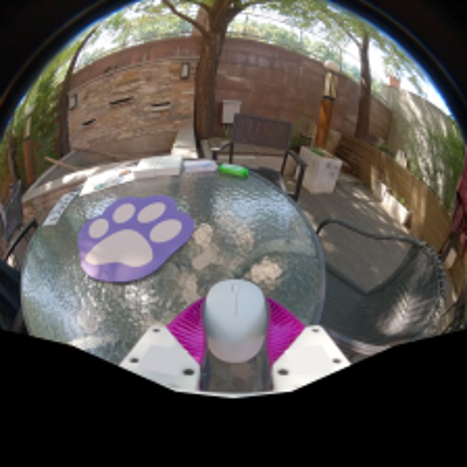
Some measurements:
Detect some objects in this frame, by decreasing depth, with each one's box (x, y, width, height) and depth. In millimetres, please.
- white electrical box: [221, 100, 21, 23], 2647 mm
- white planter box: [300, 146, 42, 48], 2050 mm
- black patio chair: [213, 113, 93, 89], 1330 mm
- green bottle: [219, 163, 29, 14], 560 mm
- white box: [133, 156, 48, 23], 535 mm
- white paper: [79, 167, 54, 29], 526 mm
- purple paw mouse pad: [77, 196, 117, 85], 324 mm

